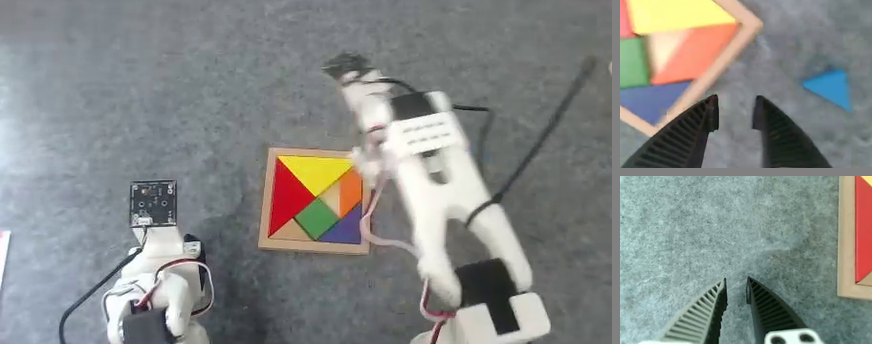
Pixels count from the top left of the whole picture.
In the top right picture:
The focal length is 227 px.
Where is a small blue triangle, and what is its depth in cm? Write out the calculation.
Position in the image: (829, 87)
Endpoints: (826, 99), (841, 70)
Apparent size = √((841 − 826)² + (99 − 70)²) = 33 px
True size ≈ 2.4 cm
Depth = focal length × true size / apparent size = 227 × 2.4 / 33 = 16.5 cm
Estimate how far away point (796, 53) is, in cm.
17.1
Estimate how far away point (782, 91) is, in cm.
18.1
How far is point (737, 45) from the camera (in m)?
0.164
